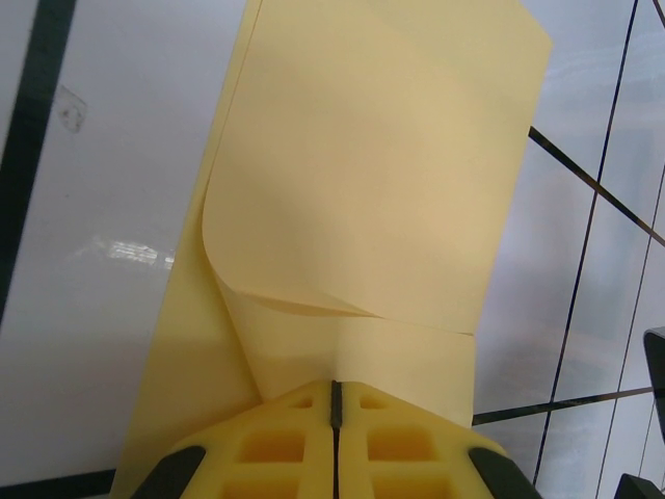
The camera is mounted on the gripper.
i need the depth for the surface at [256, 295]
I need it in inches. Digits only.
3.1
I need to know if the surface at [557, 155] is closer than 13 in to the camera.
yes
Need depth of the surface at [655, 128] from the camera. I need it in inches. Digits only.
8.9
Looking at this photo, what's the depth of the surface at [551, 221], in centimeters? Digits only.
15.8
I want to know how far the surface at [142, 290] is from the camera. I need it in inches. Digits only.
2.6
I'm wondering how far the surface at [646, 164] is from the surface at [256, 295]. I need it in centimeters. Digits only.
24.5
